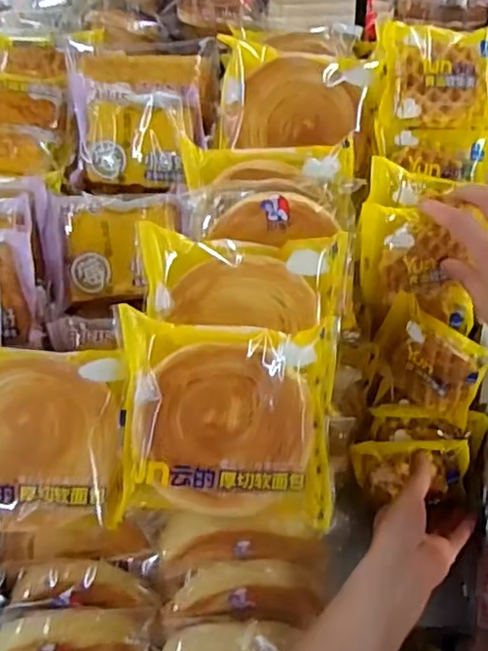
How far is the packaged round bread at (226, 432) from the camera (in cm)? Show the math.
Edge pixels: (119, 307), (325, 532)
Physical size: about 22.8 cm
Size in pixels = sqrt((325 - 119)^2 + (532 - 307)^2) = 305 px
Focal length: about 610 px
Distance from the camera = focal length * physical size / size in pixels = 610 * 22.8 / 305 = 45.6 cm
